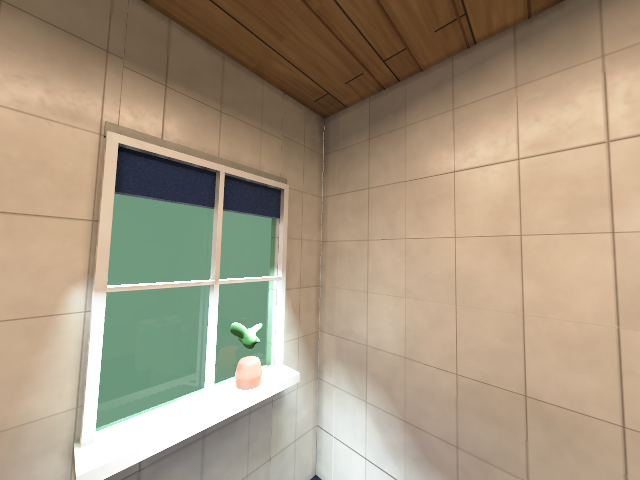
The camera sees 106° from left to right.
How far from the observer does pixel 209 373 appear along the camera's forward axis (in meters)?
1.128

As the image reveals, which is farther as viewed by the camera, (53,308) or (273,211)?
(273,211)

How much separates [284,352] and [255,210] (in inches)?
35.60

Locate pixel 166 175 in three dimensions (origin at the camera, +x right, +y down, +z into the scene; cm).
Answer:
(-67.5, -28.3, 105.6)

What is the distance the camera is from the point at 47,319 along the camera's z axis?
31.45 inches

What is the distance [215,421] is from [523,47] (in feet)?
6.876

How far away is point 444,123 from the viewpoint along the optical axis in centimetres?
125.9

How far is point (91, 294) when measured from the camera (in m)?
0.878

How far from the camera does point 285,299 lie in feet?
5.041

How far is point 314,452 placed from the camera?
66.57 inches

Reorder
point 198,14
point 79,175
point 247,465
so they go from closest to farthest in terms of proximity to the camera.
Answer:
1. point 79,175
2. point 198,14
3. point 247,465

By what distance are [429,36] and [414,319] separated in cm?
141.1

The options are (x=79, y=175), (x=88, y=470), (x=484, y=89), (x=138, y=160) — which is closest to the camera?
(x=88, y=470)

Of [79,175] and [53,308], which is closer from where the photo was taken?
[53,308]

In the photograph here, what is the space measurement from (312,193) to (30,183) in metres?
1.318

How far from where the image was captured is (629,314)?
81.5cm

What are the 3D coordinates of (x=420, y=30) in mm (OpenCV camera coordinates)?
(468, -976, 1119)

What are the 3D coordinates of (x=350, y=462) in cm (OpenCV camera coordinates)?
(19.2, 140.0, 151.1)

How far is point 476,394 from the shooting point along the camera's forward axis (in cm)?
109.1

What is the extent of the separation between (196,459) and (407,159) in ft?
6.106

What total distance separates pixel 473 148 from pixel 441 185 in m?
0.212

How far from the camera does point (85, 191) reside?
0.873 m

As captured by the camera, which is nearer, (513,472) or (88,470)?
(88,470)
